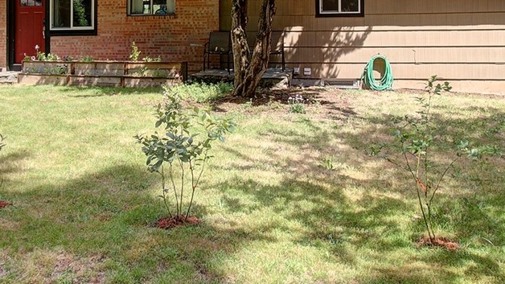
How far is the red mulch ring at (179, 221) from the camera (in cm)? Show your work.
Endpoints: (153, 224), (198, 218)
Real span ≈ 34.1 cm
Span in the image = √((198 - 153)² + (224 - 218)²) = 45 px
Focal length ≈ 620 px
Depth = focal length × real span / span in the image = 620 × 34.1 / 45 = 469.8 cm
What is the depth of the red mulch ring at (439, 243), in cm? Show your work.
Endpoints: (417, 239), (460, 246)
Real span ≈ 29.7 cm
Span in the image = √((460 - 417)² + (246 - 239)²) = 44 px
Depth = focal length × real span / span in the image = 620 × 29.7 / 44 = 418.5 cm
